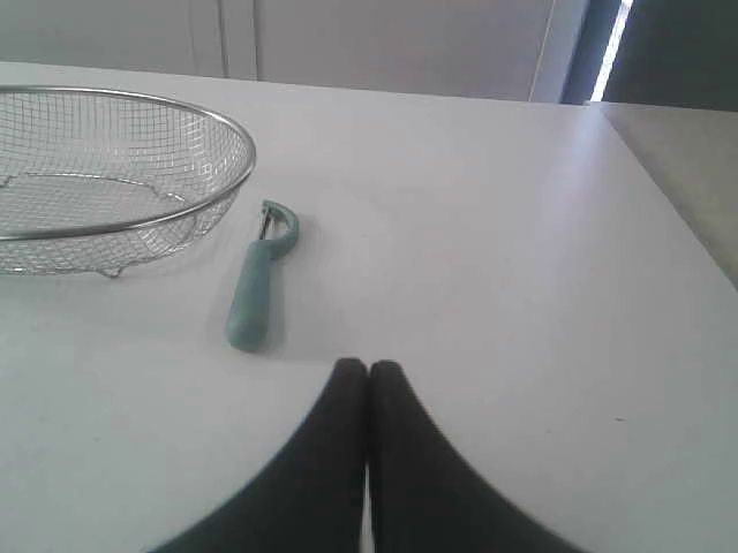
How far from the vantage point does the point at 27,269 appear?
14.77 inches

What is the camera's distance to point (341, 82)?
86.8cm

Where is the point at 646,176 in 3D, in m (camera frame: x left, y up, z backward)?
(-0.267, 0.071, -0.550)

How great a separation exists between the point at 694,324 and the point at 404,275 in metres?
0.193

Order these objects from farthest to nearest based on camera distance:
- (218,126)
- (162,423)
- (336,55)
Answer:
1. (336,55)
2. (218,126)
3. (162,423)

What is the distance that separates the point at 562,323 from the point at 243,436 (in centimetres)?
21.1

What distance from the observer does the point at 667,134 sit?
649 mm

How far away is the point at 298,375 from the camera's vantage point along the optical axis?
1.067 ft

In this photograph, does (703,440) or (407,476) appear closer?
(407,476)

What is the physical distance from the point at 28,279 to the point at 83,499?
0.611 ft

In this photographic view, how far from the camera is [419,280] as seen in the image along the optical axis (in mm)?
401

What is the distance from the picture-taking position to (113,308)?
36.6 cm

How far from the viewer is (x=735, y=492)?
10.86 inches

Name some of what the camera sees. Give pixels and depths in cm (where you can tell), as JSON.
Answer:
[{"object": "peeler", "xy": [255, 295], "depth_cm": 35.2}, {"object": "basket", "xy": [235, 174]}]

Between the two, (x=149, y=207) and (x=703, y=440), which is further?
(x=149, y=207)

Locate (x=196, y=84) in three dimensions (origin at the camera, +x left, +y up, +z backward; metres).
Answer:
(0.212, 0.206, -0.709)

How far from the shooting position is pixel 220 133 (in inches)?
17.76

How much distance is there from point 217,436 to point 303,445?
8.99 inches
